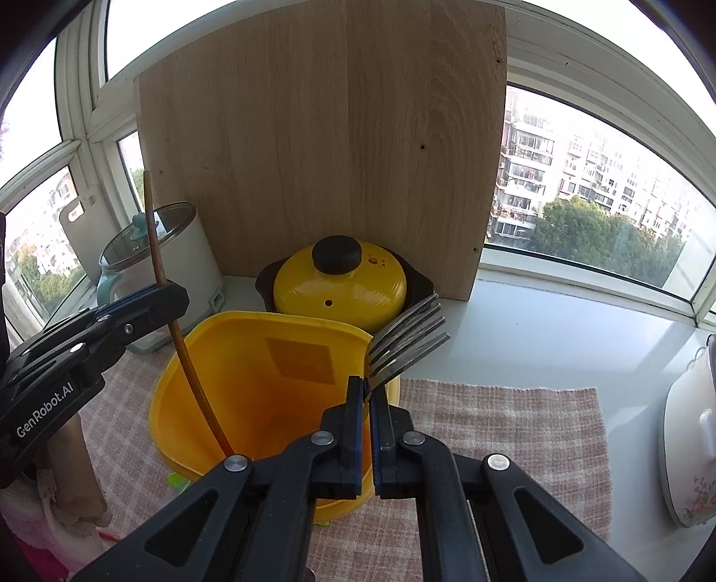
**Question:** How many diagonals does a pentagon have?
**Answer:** A pentagon has five diagonals.

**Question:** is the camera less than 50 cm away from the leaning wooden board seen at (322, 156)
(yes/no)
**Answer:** yes

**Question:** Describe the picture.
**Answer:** A black gripper holds a metal fork over a yellow container on a checked cloth, with a yellow-lidded pot, a wooden board and windows behind.

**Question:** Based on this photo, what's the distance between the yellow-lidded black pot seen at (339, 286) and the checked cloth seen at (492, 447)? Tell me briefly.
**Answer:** Straight line: 22.7 cm.

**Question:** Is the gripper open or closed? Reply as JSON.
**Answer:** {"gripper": "closed"}

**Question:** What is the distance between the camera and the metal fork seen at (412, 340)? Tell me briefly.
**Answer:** About 10.0 cm from the camera.

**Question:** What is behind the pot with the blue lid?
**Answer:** The pot's lid is yellow, not blue, and a large wooden board stands behind it.

